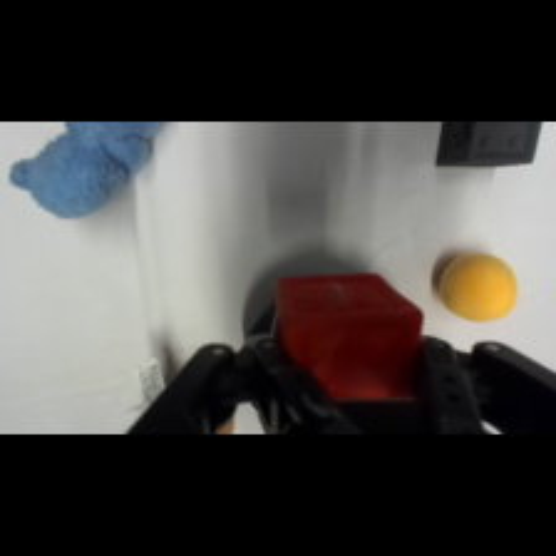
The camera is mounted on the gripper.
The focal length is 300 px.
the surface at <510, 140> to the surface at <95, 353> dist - 45.8 centimetres
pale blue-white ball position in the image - Not found
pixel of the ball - <477, 284>
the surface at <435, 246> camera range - 31.7 centimetres
